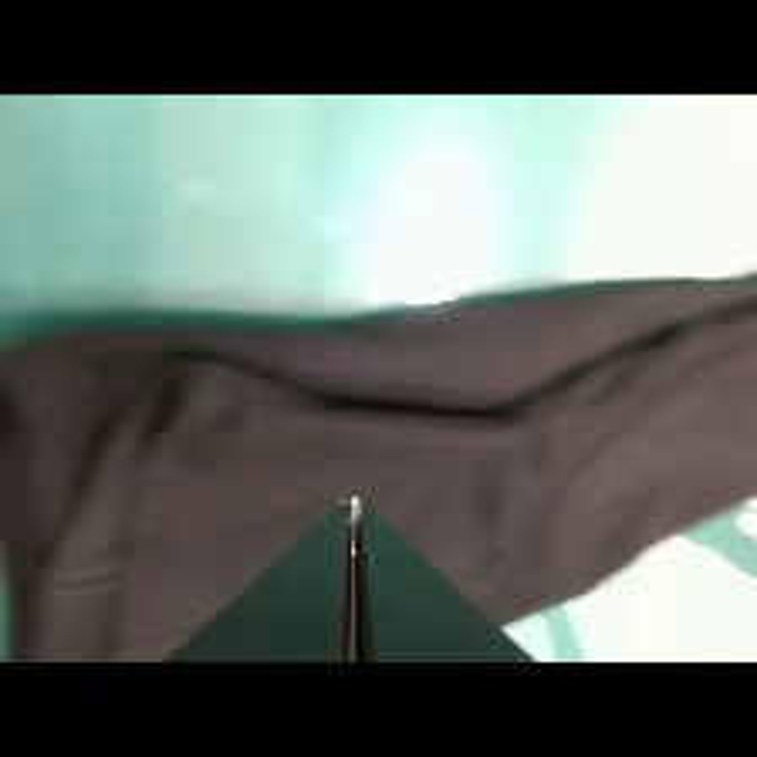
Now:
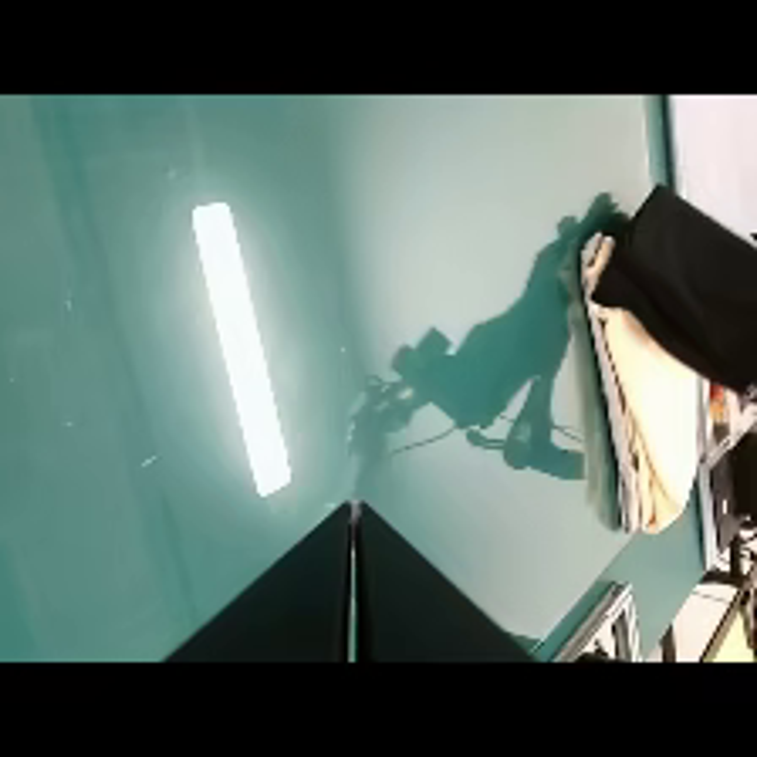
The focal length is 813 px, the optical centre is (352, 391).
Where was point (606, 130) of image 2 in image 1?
out of view
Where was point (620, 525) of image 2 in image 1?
out of view
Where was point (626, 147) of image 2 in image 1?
out of view
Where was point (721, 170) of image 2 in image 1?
out of view
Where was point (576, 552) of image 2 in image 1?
out of view
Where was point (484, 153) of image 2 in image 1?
out of view
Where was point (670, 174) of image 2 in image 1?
out of view
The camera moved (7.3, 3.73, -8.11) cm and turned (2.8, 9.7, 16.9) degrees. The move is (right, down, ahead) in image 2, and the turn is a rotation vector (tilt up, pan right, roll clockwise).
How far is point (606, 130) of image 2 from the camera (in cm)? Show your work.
Match in image 1: out of view, so can't triangulate
Estimated depth ≈ 86.4 cm
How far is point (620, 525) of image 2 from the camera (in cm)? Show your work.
Match in image 1: out of view, so can't triangulate
Estimated depth ≈ 93.1 cm
